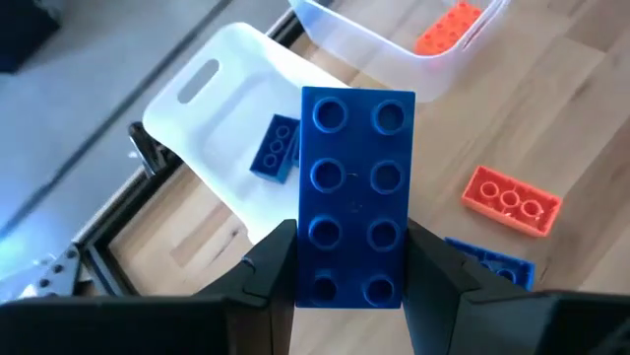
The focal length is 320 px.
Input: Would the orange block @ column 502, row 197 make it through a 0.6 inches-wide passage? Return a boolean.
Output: false
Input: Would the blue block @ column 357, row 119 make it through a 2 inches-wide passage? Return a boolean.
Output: true
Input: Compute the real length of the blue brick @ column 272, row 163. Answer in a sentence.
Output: The actual length of the blue brick @ column 272, row 163 is close to 2.6 inches.
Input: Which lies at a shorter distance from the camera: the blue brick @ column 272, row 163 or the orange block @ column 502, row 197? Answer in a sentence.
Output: Of the two, the blue brick @ column 272, row 163 and the orange block @ column 502, row 197, the one nearest the camera is the orange block.
